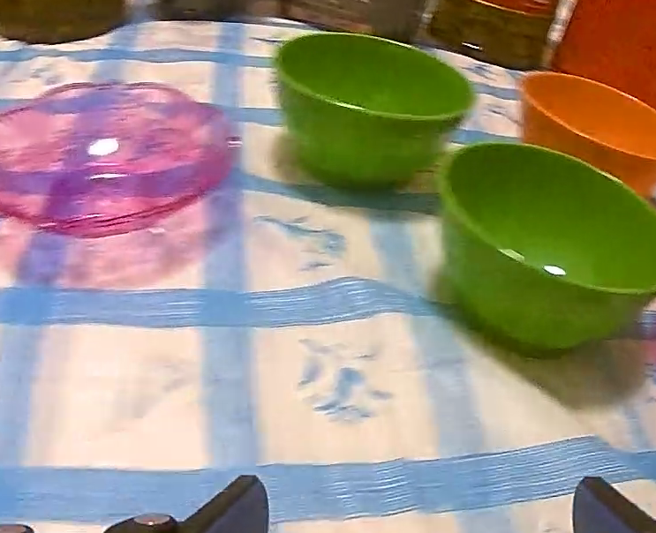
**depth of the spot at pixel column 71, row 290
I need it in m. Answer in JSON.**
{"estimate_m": 0.355}

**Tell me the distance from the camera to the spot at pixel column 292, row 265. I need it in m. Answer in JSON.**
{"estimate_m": 0.389}

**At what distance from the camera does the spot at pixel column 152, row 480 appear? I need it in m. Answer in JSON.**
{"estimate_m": 0.273}

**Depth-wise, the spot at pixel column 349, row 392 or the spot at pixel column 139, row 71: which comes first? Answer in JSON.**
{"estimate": "spot at pixel column 349, row 392"}

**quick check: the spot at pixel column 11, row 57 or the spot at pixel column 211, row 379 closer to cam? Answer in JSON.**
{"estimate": "spot at pixel column 211, row 379"}

